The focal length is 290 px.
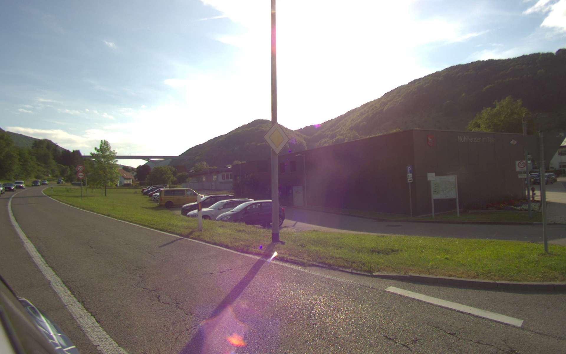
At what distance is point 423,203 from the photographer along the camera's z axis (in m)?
19.6

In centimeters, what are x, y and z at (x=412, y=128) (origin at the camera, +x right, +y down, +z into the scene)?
(947, -326, 2085)

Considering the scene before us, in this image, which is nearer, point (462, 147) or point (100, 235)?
point (100, 235)

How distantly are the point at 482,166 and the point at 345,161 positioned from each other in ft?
34.5

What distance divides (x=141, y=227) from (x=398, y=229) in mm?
11306

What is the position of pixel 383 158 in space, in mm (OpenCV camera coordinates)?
(7704, -1232, 21655)

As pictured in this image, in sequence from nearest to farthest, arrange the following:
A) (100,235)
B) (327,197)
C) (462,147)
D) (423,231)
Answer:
(100,235) < (423,231) < (462,147) < (327,197)

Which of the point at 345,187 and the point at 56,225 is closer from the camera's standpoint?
the point at 56,225

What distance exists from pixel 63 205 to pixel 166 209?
914 centimetres

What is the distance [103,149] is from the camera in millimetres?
42200

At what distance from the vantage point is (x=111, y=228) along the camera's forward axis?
979 centimetres

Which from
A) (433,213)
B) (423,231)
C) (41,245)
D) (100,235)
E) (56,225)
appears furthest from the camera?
(433,213)

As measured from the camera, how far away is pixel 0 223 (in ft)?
37.1

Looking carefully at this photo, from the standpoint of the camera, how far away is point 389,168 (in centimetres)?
2128

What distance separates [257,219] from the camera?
16.1 m

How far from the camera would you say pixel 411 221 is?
1645cm

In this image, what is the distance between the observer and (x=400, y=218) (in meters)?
18.2

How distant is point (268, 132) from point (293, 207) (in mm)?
21642

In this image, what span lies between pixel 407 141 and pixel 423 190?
3.32 m

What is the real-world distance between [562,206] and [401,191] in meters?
10.5

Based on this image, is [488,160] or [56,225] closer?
[56,225]

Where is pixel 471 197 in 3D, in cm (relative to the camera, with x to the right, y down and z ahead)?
(1460, 160, 2226)

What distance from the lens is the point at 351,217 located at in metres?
20.2
